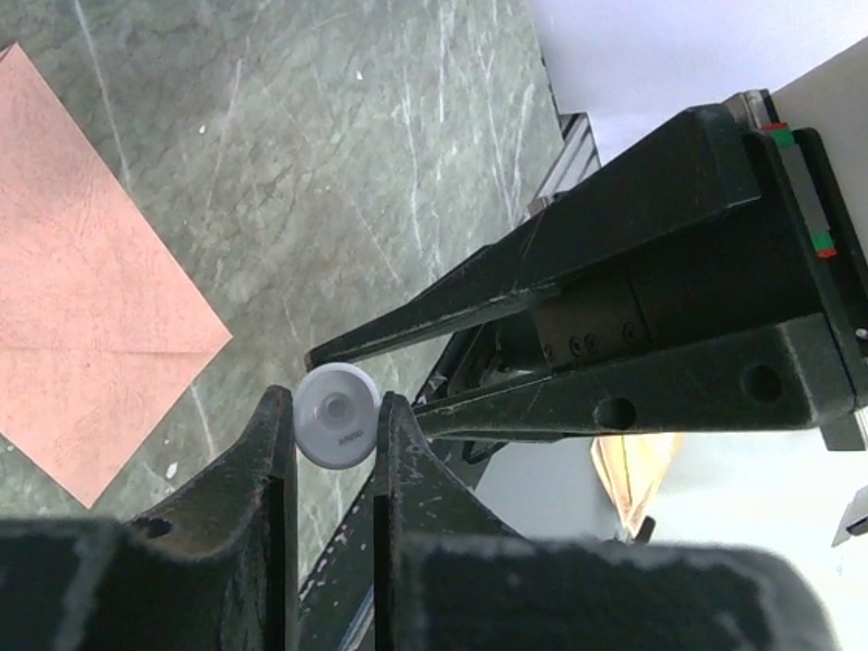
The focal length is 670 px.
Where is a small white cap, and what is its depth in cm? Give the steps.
Position in the image: (337, 397)
Endpoints: (293, 416), (377, 416)
Apparent size = 377 - 293 = 84 px
Actual size ≈ 1.6 cm
Distance = focal length · actual size / apparent size = 670 · 1.6 / 84 = 12.8 cm
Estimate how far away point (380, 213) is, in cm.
45.8
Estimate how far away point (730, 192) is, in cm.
13.3
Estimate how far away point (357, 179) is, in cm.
43.6
